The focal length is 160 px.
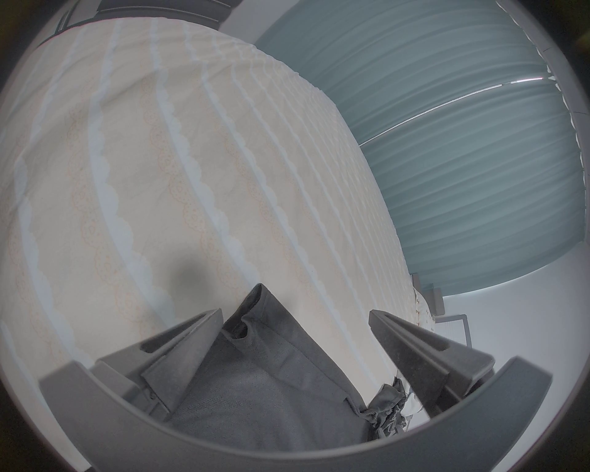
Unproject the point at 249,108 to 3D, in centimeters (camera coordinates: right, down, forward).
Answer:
(-7.4, -21.0, 21.4)

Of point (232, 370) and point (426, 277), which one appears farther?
point (426, 277)

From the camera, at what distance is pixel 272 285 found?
164 mm

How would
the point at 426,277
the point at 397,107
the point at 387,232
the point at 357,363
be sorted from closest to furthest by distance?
the point at 357,363
the point at 387,232
the point at 397,107
the point at 426,277

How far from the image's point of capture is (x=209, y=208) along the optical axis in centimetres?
13.4

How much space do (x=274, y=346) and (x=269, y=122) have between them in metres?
0.325

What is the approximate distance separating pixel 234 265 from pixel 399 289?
0.764m

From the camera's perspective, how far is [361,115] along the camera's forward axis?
1.024 metres

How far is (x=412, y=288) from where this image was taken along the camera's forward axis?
1003mm

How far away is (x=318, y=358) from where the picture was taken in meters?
0.171

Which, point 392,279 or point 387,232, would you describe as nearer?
point 392,279

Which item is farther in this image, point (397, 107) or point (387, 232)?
point (397, 107)

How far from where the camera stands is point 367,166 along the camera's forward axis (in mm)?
857

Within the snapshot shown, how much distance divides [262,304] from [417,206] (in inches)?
57.43

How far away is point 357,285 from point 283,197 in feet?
0.773

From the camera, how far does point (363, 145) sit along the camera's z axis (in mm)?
1125

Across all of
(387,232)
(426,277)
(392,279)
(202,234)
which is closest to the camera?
(202,234)

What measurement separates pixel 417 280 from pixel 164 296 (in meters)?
1.861

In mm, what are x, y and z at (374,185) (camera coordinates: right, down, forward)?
(462, -293, 840)

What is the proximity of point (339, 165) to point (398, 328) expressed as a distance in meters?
0.466

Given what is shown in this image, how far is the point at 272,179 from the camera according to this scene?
0.682 feet

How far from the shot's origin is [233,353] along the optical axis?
113 millimetres

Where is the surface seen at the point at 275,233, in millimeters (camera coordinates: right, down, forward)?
(-22, -3, 187)
